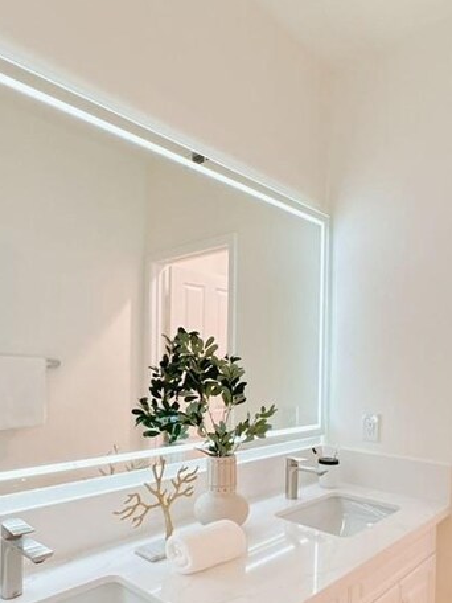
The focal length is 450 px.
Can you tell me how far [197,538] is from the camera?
1039 millimetres

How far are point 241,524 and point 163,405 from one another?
1.42 ft

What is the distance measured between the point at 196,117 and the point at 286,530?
1382 mm

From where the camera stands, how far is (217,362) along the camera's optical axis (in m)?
1.37

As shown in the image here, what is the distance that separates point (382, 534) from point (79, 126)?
1.51 meters

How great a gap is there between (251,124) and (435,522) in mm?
1626

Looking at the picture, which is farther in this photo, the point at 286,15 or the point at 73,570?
the point at 286,15

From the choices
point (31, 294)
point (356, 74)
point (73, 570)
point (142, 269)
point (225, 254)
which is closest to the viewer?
point (73, 570)

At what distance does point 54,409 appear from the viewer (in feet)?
4.11

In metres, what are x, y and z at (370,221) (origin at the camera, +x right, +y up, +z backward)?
(0.63, 0.32, -2.04)

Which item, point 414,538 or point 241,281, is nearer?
point 414,538

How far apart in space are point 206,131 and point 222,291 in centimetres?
56

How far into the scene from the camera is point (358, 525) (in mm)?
1675

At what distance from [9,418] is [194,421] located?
50cm

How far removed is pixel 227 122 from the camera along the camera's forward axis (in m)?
1.74

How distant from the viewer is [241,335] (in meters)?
1.86

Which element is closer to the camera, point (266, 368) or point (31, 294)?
point (31, 294)

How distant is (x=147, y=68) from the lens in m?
1.48

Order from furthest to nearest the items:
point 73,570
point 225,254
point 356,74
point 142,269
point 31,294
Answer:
point 356,74
point 225,254
point 142,269
point 31,294
point 73,570

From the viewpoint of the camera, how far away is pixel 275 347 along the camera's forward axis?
1973 mm

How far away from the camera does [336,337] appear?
81.8 inches

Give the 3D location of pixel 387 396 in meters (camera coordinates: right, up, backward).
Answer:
(0.68, -0.41, -1.86)

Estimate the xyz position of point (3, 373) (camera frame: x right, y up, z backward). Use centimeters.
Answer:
(-59, -20, -117)
